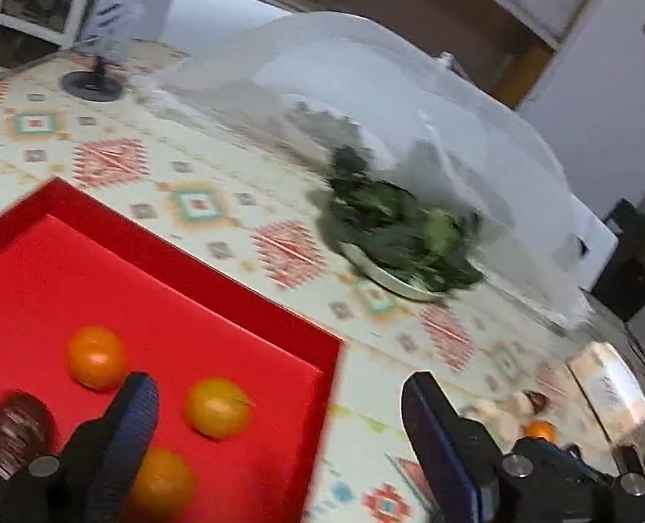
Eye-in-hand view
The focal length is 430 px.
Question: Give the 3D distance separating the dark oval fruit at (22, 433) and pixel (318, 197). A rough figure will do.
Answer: 40 cm

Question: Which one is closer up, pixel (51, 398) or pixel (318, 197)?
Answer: pixel (51, 398)

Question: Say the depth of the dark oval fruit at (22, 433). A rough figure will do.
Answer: 14 cm

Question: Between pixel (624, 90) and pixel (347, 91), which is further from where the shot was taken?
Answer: pixel (624, 90)

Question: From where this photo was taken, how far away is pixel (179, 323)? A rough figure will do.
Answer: 26 cm

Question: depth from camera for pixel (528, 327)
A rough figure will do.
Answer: 55 cm

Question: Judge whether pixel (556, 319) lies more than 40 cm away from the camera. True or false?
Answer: true

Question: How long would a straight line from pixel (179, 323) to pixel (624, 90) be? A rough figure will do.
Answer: 177 cm

